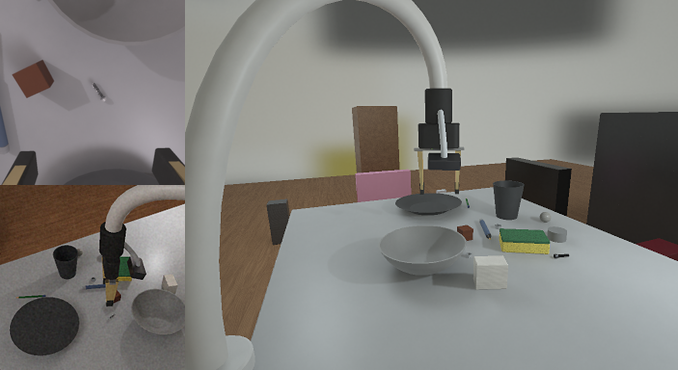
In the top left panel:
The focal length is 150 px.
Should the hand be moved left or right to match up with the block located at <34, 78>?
left
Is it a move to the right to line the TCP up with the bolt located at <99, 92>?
Yep
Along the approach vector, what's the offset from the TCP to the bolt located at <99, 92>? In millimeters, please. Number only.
99
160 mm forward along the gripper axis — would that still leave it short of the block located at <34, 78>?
Nope
